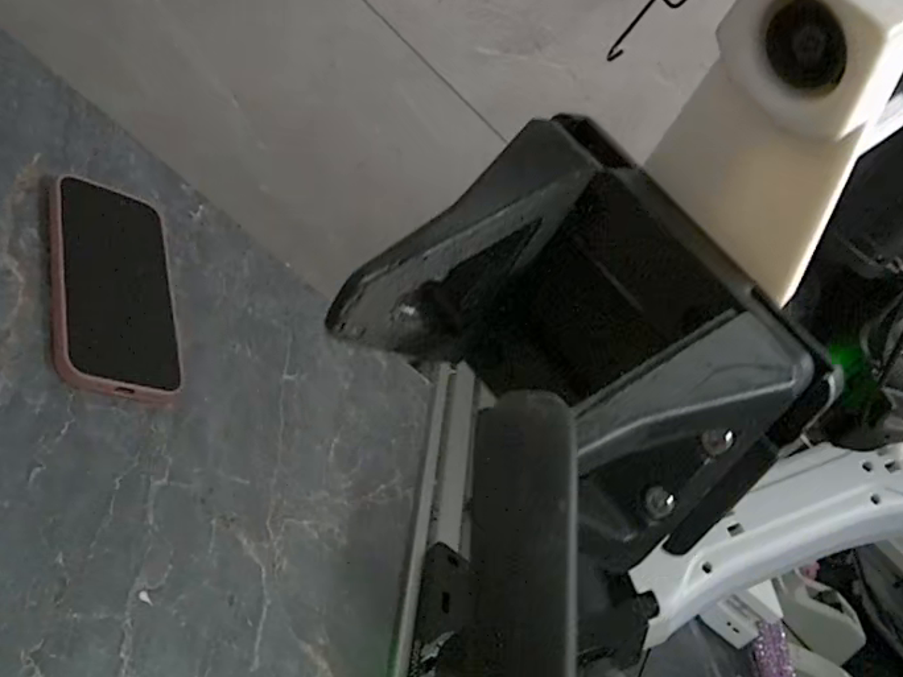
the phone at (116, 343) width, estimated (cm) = 7.1
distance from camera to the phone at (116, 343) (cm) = 51.9
